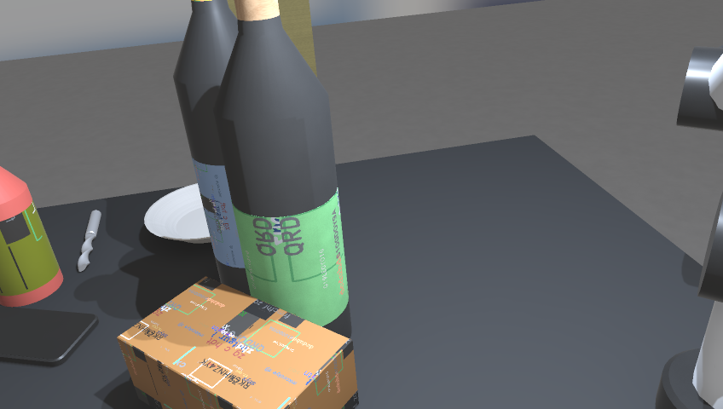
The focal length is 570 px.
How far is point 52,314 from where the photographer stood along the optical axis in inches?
23.13

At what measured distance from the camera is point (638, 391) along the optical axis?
0.461 m

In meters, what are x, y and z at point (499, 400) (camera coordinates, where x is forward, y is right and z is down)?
(0.463, 0.111, 0.159)

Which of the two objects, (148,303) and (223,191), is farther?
(148,303)

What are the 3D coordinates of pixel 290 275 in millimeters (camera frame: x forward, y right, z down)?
(462, -58, 58)

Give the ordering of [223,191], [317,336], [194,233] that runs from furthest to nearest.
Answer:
[194,233], [223,191], [317,336]

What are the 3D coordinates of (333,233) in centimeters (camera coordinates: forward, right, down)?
(47.0, -2.3, 2.4)

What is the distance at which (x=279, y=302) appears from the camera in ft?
1.566

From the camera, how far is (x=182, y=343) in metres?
0.444

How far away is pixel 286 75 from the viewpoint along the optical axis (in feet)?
1.319

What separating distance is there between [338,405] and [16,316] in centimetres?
37.1

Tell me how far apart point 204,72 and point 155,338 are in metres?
0.224

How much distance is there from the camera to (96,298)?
621 mm

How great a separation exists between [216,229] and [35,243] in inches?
8.07

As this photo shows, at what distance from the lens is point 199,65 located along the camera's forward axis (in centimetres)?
49.0

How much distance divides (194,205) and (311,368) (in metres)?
0.430

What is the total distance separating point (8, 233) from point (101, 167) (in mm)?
2090

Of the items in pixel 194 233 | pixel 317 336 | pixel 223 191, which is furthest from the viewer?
pixel 194 233

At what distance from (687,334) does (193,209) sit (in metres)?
0.592

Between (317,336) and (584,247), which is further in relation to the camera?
(584,247)

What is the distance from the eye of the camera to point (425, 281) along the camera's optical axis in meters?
0.607

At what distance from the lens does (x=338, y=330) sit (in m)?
0.512
